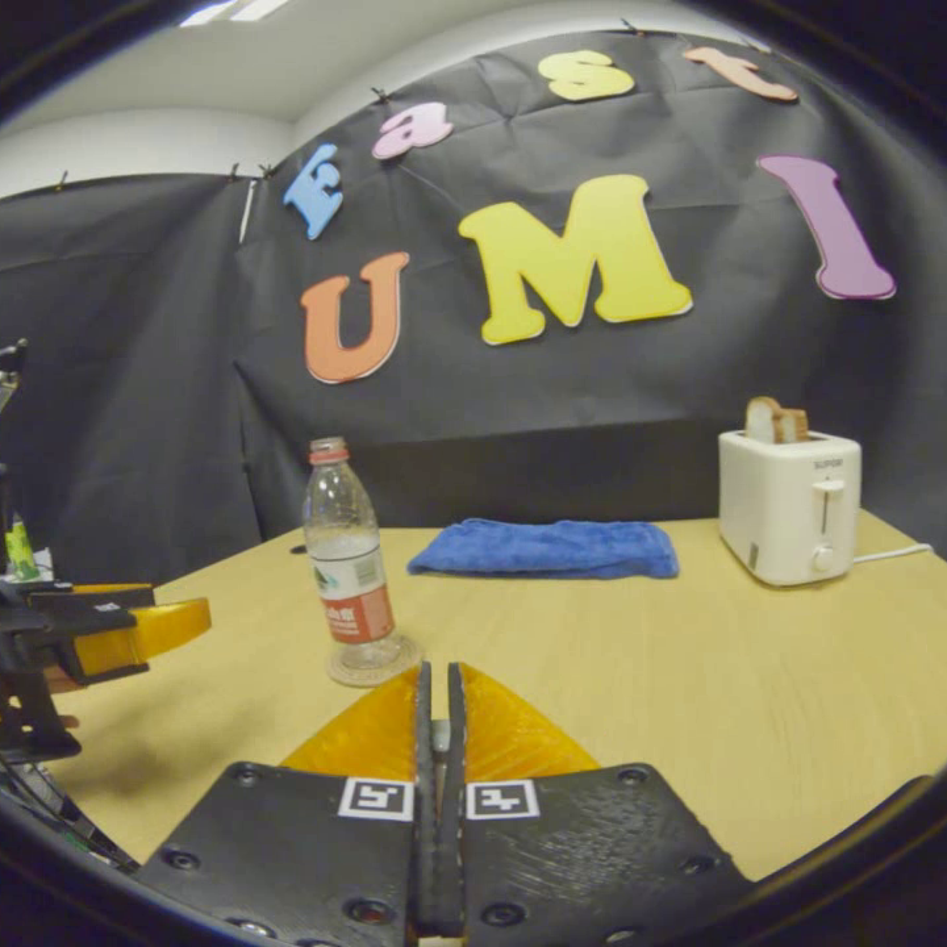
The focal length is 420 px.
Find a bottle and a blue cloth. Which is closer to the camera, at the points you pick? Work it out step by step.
Bottle: at (341, 524), depth: about 31.4 cm
Blue cloth: at (563, 550), depth: about 52.8 cm
Compare the depths: 31.4 < 52.8
Closer: bottle
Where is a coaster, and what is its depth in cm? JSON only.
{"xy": [364, 679], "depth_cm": 32.3}
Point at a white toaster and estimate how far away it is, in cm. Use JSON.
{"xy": [791, 484], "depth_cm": 30.6}
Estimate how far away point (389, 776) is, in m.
0.073
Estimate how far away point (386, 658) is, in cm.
34.8
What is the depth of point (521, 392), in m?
0.676
